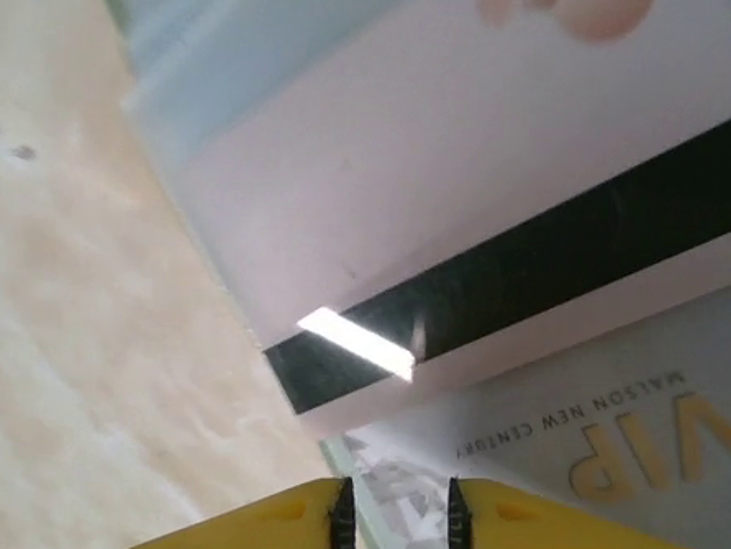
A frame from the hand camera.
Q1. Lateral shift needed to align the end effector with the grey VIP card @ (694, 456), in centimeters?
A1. 4.7cm to the right

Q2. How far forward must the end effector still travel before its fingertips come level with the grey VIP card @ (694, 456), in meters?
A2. approx. 0.010m

